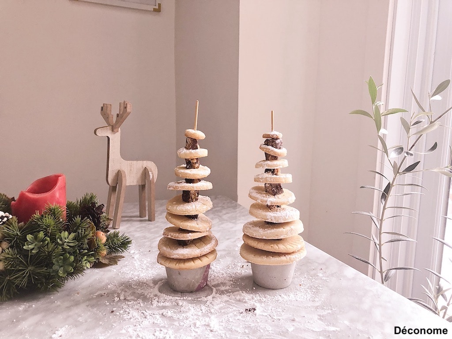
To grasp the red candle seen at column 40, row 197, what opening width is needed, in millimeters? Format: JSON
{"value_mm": 80}
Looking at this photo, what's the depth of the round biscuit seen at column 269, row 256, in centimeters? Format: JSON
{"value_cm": 60.9}
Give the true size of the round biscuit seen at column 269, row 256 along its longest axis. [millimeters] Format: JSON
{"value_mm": 77}
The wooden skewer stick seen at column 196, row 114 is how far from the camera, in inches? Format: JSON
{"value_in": 24.6}
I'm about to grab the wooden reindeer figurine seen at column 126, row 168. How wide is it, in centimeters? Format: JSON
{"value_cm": 8.8}
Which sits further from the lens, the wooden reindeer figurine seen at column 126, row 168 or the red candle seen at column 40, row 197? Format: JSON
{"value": "wooden reindeer figurine"}
